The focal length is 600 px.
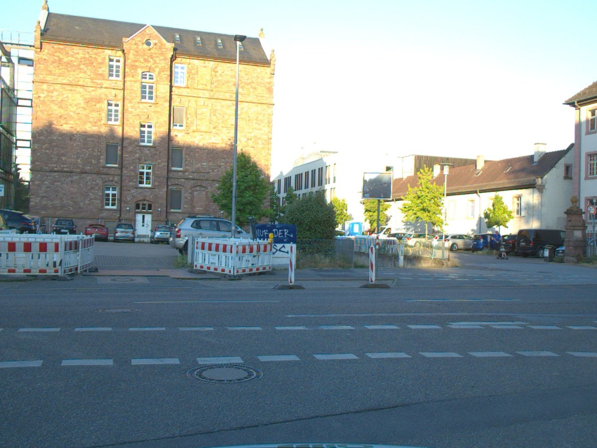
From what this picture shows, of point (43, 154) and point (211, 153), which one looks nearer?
point (43, 154)

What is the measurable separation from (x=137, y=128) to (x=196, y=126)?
5637mm

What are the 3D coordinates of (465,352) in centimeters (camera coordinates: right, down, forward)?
(204, 149, 737)

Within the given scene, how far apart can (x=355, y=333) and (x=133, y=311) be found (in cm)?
384

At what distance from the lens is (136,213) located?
56.6m

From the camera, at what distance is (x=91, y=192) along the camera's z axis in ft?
183

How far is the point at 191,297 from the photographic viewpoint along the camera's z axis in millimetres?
13393

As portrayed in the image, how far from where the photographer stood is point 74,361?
20.4 ft

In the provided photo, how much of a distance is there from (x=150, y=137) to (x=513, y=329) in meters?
60.3

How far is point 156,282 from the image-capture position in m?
16.8

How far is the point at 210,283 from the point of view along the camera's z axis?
17.5 metres

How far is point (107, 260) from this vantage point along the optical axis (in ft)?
75.2

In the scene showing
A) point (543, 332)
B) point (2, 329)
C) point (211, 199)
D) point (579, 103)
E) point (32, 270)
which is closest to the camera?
point (2, 329)

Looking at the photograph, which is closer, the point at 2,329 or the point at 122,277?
the point at 2,329

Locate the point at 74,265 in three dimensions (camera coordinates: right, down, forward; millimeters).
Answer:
(-6456, 1126, 17271)

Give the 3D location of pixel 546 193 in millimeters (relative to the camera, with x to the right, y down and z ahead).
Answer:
(21251, -2489, 51760)

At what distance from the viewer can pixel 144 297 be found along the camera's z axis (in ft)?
43.0

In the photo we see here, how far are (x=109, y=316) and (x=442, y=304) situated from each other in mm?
6793

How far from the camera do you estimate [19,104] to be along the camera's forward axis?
5825cm

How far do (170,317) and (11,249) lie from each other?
29.6ft

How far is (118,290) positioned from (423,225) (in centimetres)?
5872

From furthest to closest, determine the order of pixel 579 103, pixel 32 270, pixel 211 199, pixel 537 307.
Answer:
pixel 211 199
pixel 579 103
pixel 32 270
pixel 537 307

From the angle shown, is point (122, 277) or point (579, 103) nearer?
point (122, 277)
